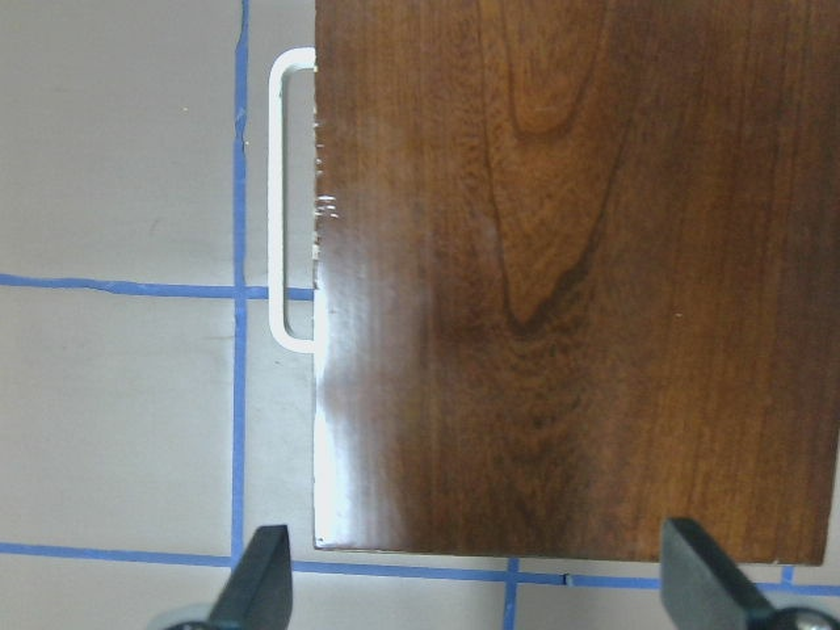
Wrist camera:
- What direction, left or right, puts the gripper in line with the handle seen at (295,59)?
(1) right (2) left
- 2
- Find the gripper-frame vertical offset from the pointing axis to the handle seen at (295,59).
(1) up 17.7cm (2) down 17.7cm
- 1
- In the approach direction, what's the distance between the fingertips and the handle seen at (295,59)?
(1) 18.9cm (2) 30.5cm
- 1
